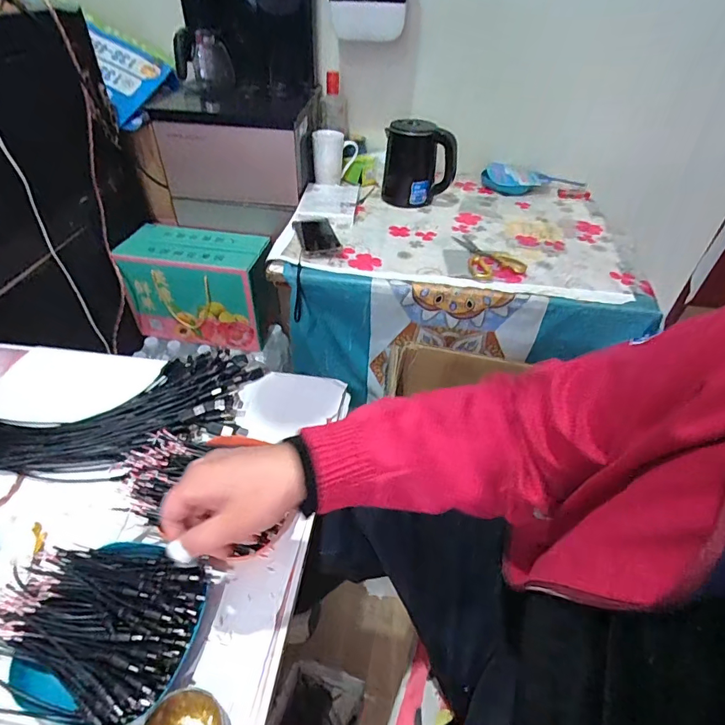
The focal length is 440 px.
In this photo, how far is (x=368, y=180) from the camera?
3.721ft

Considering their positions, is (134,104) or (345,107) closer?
(134,104)

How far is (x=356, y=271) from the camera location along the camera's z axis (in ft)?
2.781

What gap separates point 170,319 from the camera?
109.4cm

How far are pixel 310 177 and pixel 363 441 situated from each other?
93.5cm

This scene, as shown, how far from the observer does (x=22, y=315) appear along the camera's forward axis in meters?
0.828

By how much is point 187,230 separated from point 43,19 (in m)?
0.423

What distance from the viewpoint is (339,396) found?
620mm

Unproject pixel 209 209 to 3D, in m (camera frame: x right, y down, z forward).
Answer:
(-0.368, -0.370, 1.069)

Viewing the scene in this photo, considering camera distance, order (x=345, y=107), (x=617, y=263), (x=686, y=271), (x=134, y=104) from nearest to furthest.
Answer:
(x=617, y=263)
(x=134, y=104)
(x=345, y=107)
(x=686, y=271)

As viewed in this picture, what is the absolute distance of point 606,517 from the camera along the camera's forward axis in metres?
0.278

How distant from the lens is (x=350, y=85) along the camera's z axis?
44.74 inches

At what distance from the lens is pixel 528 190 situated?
1143mm

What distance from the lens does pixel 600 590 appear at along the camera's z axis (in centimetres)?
25.1

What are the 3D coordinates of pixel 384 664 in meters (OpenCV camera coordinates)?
(0.042, 0.567, 0.831)

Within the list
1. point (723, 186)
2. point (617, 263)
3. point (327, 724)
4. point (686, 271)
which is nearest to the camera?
point (327, 724)

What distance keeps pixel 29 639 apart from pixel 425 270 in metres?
0.744

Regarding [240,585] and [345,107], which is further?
[345,107]

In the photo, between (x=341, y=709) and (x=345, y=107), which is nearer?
(x=341, y=709)

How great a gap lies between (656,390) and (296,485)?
23.9cm

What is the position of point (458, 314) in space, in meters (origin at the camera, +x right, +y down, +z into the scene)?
(0.183, -0.090, 0.839)

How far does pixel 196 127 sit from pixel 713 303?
5.812 feet

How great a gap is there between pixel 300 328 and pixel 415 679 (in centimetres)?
62.8
